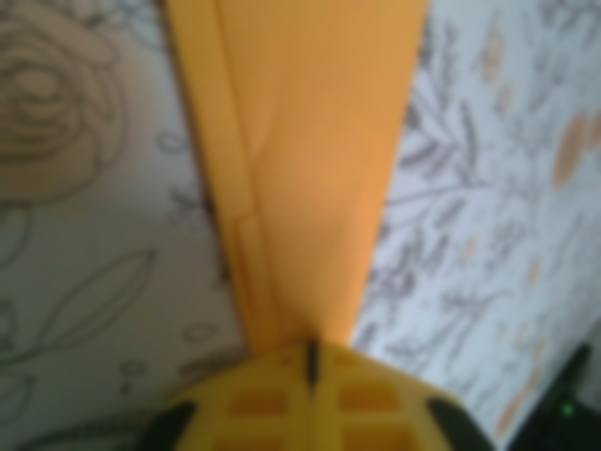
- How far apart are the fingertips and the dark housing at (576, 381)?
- 0.434 m
